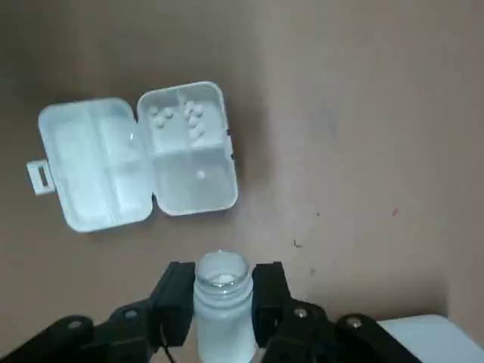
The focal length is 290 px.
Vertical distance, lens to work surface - 11 in
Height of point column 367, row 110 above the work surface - 0 in
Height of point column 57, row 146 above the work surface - 1 in
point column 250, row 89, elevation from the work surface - 0 in
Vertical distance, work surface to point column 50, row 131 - 1 in
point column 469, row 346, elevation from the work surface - 2 in
